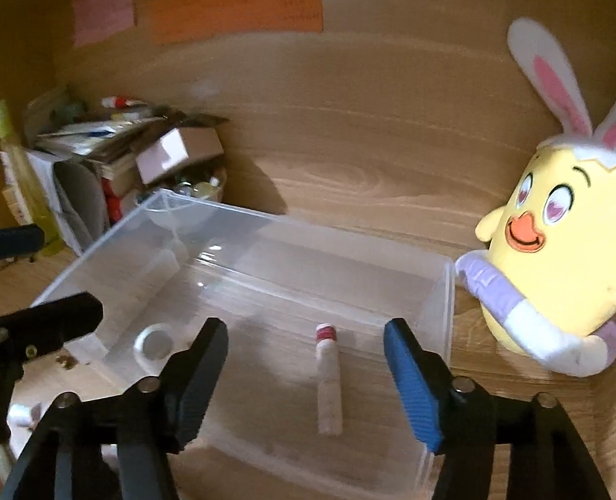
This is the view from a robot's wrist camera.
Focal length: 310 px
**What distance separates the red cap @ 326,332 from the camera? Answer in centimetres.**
Depth: 21.9 centimetres.

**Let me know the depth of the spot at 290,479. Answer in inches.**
About 5.9 inches from the camera.

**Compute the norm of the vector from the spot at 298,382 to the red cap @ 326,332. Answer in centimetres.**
It comes to 4.2 centimetres.

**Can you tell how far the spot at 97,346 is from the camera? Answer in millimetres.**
204 millimetres, roughly.

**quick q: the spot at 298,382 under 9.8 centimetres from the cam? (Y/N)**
N.

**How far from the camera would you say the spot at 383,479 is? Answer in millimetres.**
Roughly 149 millimetres.

